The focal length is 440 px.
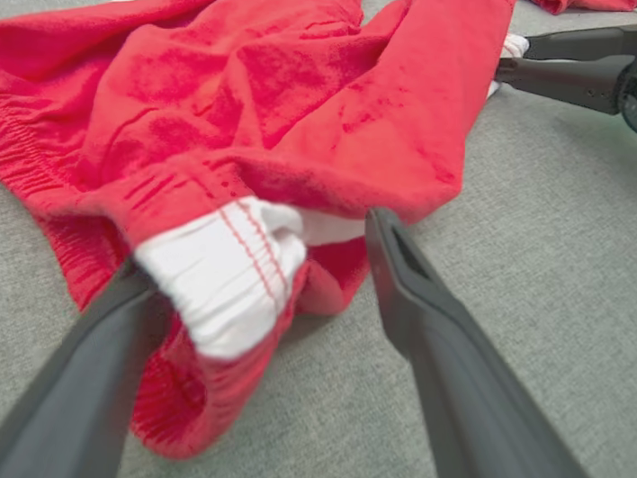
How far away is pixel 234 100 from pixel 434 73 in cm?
8.8

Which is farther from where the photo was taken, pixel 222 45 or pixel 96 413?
pixel 222 45

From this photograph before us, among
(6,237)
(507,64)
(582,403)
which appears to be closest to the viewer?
(6,237)

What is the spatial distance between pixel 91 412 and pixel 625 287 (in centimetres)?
21.0

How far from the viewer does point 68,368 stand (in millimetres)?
64

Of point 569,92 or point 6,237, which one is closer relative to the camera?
point 6,237

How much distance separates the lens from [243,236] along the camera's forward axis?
0.263 ft

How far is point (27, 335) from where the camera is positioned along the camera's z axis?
12.0cm

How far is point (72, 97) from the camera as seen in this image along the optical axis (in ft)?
0.522

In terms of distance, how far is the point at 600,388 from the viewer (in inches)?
6.64

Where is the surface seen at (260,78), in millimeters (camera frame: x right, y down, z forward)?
(-23, -64, 169)

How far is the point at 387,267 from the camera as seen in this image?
3.68 inches

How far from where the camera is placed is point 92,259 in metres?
0.130

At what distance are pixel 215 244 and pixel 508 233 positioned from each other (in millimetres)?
153

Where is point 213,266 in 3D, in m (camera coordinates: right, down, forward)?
(-0.018, 0.005, 0.073)

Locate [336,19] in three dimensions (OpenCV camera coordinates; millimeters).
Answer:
(10, -118, 230)

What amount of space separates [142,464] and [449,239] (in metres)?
0.132

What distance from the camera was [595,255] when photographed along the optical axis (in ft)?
0.666

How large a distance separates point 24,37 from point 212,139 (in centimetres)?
9.2

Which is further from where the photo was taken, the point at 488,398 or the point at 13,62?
the point at 13,62

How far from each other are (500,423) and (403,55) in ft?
0.534

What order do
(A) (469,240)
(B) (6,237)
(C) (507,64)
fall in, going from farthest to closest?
(C) (507,64) > (A) (469,240) > (B) (6,237)

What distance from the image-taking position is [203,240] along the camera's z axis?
0.075 m
